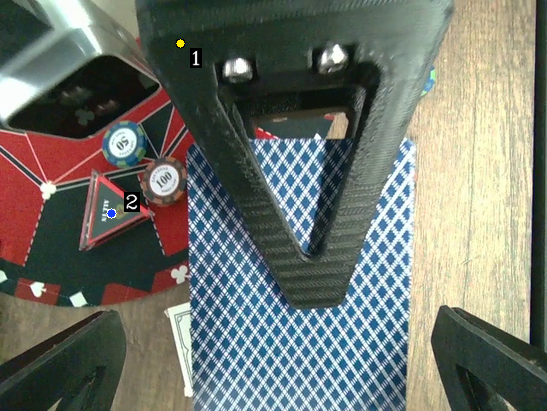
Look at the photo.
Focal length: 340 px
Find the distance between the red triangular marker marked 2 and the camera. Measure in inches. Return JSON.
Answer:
{"answer_in": 11.1}
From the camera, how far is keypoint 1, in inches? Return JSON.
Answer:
{"answer_in": 2.8}
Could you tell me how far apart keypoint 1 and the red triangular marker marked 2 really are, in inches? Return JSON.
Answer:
{"answer_in": 9.7}
